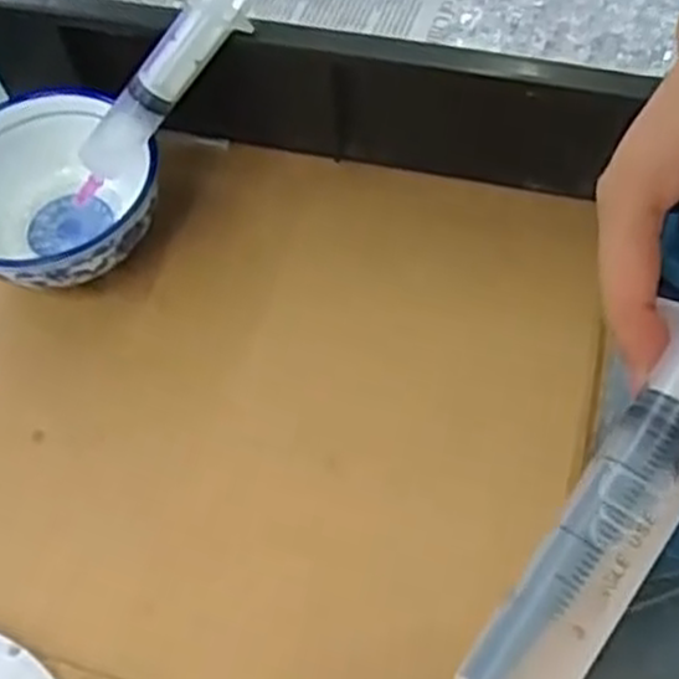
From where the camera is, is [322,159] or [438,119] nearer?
[438,119]

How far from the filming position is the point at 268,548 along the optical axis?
379 millimetres

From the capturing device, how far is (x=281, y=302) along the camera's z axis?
0.446 m

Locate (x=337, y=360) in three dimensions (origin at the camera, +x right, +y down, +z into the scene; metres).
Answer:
(-0.001, 0.009, 0.429)

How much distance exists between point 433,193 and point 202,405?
0.156m

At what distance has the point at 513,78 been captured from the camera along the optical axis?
0.384m

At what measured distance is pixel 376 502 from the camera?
0.388 meters

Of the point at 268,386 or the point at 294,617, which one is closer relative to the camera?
the point at 294,617

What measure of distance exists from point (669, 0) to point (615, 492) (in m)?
0.343

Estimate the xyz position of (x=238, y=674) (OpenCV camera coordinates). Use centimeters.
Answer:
(-3.5, 11.8, 36.0)

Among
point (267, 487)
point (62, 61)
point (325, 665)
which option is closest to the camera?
point (325, 665)

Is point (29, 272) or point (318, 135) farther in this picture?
point (318, 135)

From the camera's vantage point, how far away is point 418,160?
0.465 m

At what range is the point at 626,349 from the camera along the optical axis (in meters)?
0.215

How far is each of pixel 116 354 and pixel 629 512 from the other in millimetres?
284

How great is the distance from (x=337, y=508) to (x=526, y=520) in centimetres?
7.4

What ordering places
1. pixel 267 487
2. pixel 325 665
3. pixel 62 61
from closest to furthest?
1. pixel 325 665
2. pixel 267 487
3. pixel 62 61

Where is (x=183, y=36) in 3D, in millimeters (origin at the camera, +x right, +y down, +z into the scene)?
(-67, -129, 396)

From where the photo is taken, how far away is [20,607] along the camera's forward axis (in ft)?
1.241

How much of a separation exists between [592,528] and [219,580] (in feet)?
0.687

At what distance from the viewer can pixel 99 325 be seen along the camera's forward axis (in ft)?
1.438

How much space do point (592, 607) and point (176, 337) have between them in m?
0.278

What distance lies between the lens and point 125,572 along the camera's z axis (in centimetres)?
38.1
